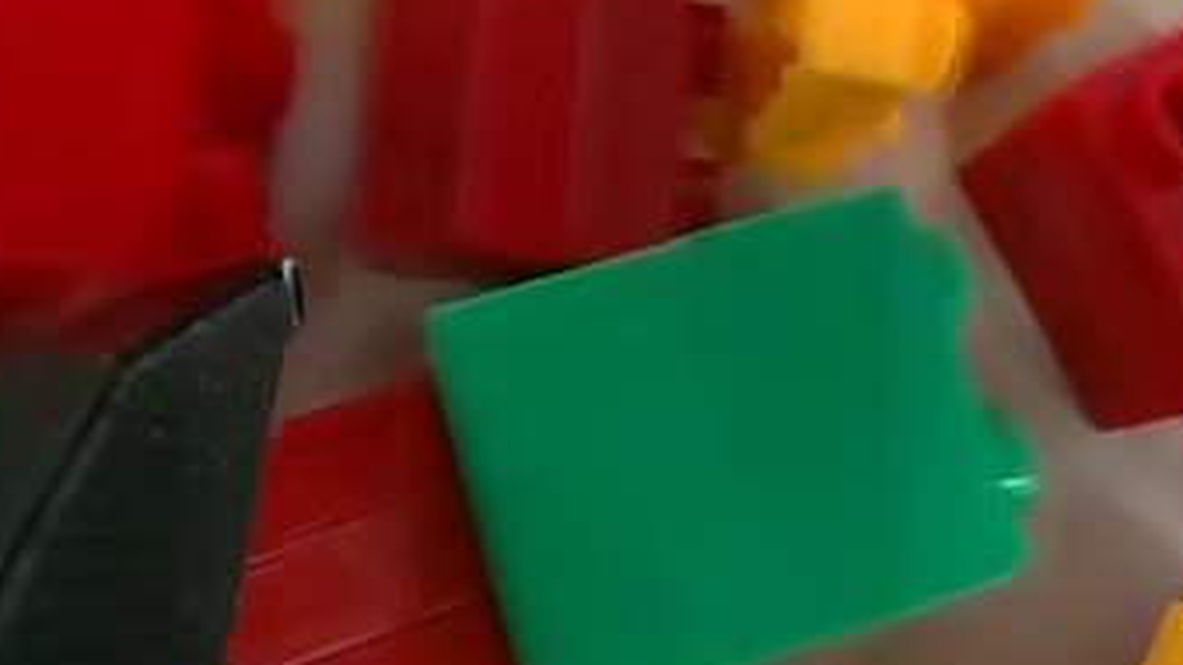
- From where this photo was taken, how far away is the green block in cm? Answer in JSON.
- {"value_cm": 9.9}
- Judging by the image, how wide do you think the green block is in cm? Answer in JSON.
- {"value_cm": 3.7}
